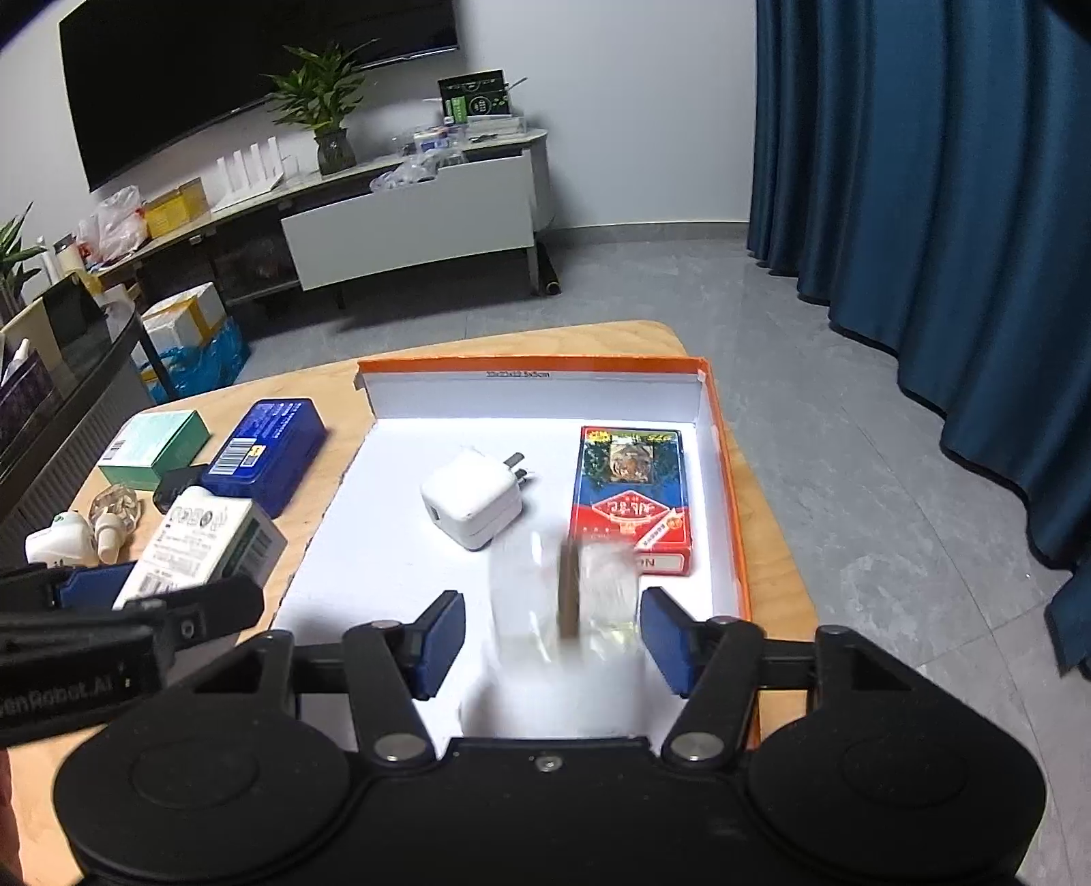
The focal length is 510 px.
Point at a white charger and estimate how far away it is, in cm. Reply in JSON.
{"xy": [471, 505], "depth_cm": 24.2}
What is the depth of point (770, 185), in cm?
122.3
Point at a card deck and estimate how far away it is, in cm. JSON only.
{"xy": [631, 501], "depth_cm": 24.5}
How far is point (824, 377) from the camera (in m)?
0.983
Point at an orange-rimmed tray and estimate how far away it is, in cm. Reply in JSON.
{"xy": [702, 466], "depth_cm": 26.5}
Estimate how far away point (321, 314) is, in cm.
139.6
